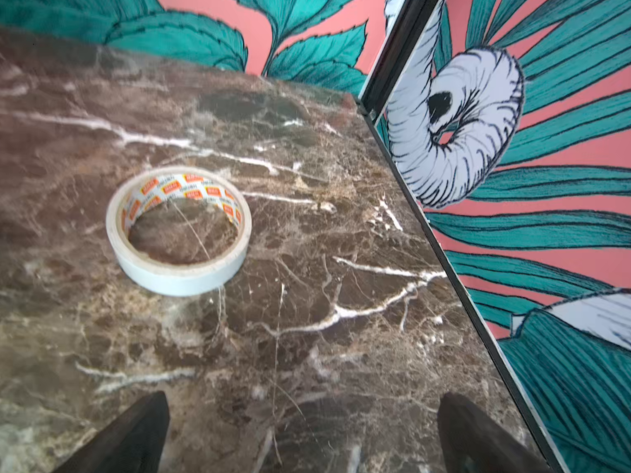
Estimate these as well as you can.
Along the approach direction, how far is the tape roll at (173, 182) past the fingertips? 153 mm
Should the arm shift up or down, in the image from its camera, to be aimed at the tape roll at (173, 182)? up
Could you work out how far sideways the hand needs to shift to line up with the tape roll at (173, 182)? 96 mm to the left
